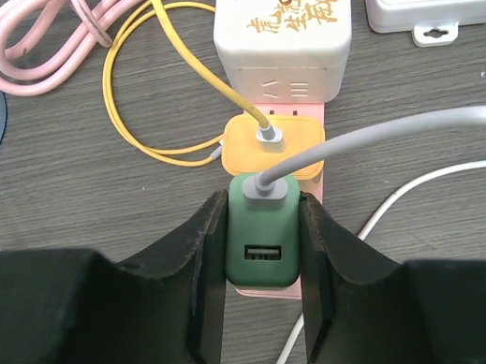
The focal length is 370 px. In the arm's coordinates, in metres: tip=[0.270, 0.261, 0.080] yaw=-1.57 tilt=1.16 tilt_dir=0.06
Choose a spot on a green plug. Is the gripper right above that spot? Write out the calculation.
Green plug: pixel (263, 238)
Where the gripper would land: (265, 204)
Gap right in the image ≈ 0.003 m
Gap up in the image ≈ -0.015 m
Image right, in the arm's axes = (cos(yaw), sin(yaw)) = (cos(-1.57), sin(-1.57)) = (0.001, -1.000)
Image up, in the arm's axes = (-sin(yaw), cos(yaw)) = (1.000, 0.001)
Move = gap right × image right + gap up × image up = 0.003 × (0.001, -1.000) + (-0.015) × (1.000, 0.001) = (-0.015, -0.003) m
Target = tip + move = (0.270, 0.261) + (-0.015, -0.003) = (0.255, 0.258) m
Length of the move = √((-0.015)² + (-0.003)²) = 0.015 m
Lined up (within 0.02 m)? 0.015 < 0.02, so yes
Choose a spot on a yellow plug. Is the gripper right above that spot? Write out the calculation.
Yellow plug: pixel (244, 156)
Where the gripper would land: (265, 204)
Gap right in the image ≈ -0.007 m
Gap up in the image ≈ 0.019 m
Image right, in the arm's axes = (cos(yaw), sin(yaw)) = (cos(-1.57), sin(-1.57)) = (0.001, -1.000)
Image up, in the arm's axes = (-sin(yaw), cos(yaw)) = (1.000, 0.001)
Move = gap right × image right + gap up × image up = -0.007 × (0.001, -1.000) + 0.019 × (1.000, 0.001) = (0.019, 0.007) m
Target = tip + move = (0.270, 0.261) + (0.019, 0.007) = (0.289, 0.268) m
Length of the move = √(0.019² + 0.007²) = 0.02025 m
Lined up (within 0.02 m)? 0.02025 ≥ 0.02, so no
